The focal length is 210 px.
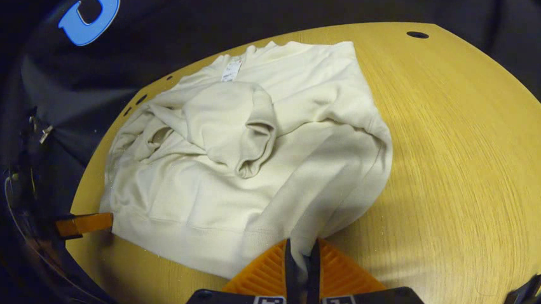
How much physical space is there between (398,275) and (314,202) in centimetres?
8.9

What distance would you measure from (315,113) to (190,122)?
149mm

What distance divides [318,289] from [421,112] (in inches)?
8.37

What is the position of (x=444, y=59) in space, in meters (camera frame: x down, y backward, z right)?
(-0.185, -0.215, 0.289)

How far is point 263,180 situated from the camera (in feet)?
0.569

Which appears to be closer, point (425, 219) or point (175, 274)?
point (425, 219)

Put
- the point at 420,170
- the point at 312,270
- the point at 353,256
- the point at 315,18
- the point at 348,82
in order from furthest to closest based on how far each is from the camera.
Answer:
1. the point at 315,18
2. the point at 348,82
3. the point at 420,170
4. the point at 353,256
5. the point at 312,270

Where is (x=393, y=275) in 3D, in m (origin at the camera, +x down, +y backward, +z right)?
(0.096, -0.095, 0.080)

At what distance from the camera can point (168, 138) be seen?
29.7 cm

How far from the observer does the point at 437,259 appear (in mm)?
86

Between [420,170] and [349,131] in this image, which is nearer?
[420,170]

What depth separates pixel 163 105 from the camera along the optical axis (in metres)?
0.306

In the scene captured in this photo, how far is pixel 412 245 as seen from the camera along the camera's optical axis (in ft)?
0.335

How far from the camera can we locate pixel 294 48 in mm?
348

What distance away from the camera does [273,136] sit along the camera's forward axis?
17.3 centimetres

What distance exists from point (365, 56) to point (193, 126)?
0.980ft

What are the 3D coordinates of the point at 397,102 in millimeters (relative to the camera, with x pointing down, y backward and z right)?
(-66, -194, 142)

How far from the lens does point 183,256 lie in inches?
5.96

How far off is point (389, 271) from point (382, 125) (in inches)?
5.46

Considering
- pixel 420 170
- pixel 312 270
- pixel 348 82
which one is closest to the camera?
pixel 312 270

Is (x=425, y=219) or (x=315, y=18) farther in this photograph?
(x=315, y=18)

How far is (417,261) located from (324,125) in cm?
16.0

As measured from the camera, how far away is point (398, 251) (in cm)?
10.5
